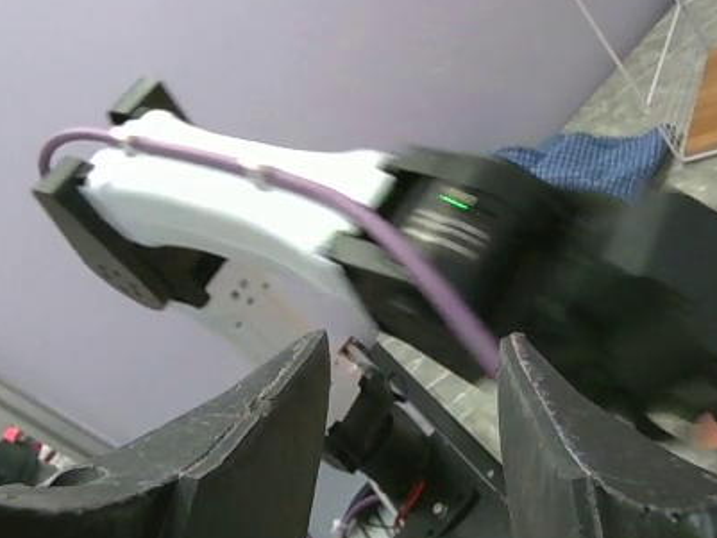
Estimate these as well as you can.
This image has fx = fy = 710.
pixel (74, 115) vs pixel (569, 59) farther = pixel (569, 59)
depth of pixel (428, 395) (mm) = 782
pixel (462, 281) distance to camera (mm) = 258
pixel (440, 97) depth value (mm) = 935
pixel (499, 533) observed depth (mm) = 578
pixel (174, 15) z-depth (mm) = 814
pixel (74, 115) / pixel (499, 533) distance (mm) = 623
pixel (428, 395) to pixel (440, 97) dist (mm) = 403
